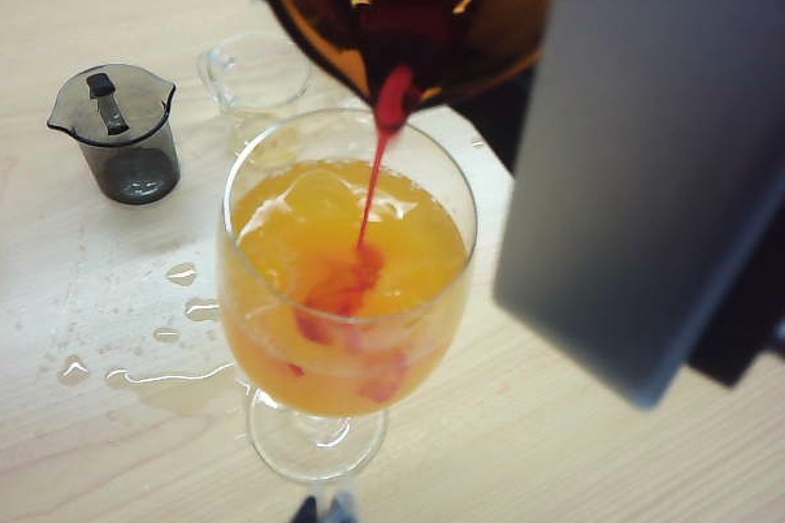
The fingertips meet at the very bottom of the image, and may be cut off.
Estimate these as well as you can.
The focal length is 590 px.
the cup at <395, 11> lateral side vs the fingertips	right
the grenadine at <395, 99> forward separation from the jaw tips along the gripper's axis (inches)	2
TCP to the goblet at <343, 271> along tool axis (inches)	3
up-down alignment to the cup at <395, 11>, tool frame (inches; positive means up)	3
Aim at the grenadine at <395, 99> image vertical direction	up
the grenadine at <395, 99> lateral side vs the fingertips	right
